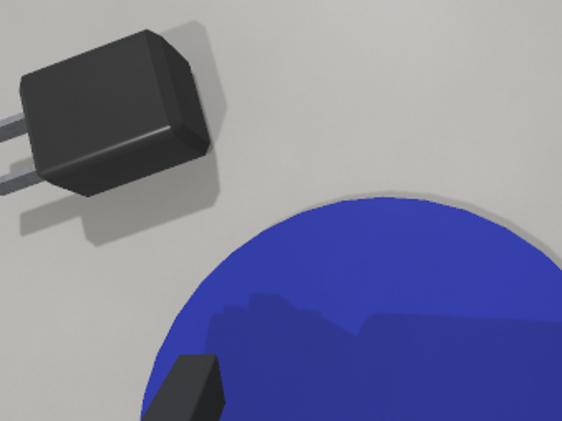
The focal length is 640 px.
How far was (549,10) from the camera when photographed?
0.448ft

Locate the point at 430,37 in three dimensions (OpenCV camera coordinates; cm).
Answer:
(3.4, -3.9, 14.4)

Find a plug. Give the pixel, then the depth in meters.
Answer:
(105,118), 0.141 meters

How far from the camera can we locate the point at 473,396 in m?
0.122

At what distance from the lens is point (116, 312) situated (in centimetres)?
15.3

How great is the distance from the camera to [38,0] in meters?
0.176

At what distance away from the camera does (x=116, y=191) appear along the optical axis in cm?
15.9

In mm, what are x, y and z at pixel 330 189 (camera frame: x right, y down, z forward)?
(11, -5, 144)

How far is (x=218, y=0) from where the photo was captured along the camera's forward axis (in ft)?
0.529

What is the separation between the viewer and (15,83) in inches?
6.81

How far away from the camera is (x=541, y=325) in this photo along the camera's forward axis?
4.75 inches
